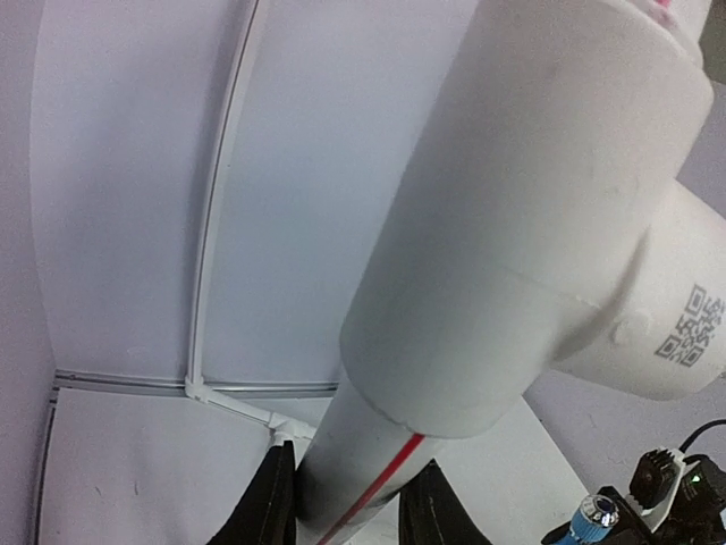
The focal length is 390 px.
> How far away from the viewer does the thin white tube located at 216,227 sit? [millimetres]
Its depth is about 536 millimetres.
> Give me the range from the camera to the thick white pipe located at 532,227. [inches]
1.8 inches or so.
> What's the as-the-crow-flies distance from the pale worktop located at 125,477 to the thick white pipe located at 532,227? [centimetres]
It's about 66.7 centimetres.
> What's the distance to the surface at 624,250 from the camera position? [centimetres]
That's 4.6 centimetres.
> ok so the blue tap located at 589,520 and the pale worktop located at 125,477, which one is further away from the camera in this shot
The pale worktop lies farther out.
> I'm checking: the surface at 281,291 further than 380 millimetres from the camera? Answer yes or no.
Yes
